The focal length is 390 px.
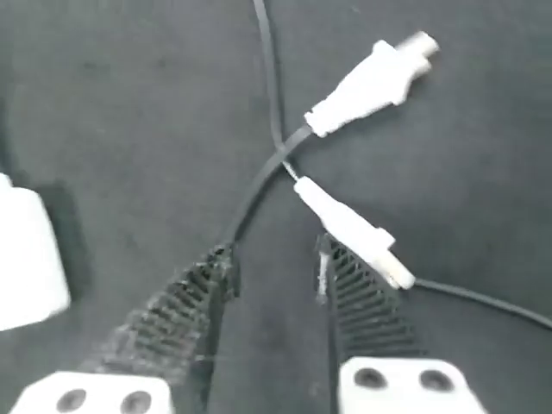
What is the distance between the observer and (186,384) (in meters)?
0.081

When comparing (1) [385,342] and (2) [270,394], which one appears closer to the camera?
(1) [385,342]

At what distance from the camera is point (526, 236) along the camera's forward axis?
0.162 m

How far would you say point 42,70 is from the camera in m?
0.162

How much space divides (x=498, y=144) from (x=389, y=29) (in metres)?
0.065

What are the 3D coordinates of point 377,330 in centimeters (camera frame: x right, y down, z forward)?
(2.5, 3.0, 9.1)

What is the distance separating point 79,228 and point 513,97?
18.7 cm

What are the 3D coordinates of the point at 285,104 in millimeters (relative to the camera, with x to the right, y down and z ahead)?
(6, -40, 162)

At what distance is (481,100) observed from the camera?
0.527ft

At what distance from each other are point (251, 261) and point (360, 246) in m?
0.045

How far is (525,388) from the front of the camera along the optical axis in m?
0.164

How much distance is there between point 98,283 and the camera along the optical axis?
0.540 ft

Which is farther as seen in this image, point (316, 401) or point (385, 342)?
point (316, 401)

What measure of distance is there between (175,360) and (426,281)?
116mm

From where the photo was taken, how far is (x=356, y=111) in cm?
15.7

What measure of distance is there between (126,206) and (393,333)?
11.8 centimetres

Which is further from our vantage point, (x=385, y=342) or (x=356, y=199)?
(x=356, y=199)

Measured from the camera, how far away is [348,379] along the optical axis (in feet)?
0.244

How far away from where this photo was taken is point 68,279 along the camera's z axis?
0.540 ft

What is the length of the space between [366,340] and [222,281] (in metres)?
0.045

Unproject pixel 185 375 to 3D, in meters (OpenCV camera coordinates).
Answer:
(-0.017, 0.036, 0.081)
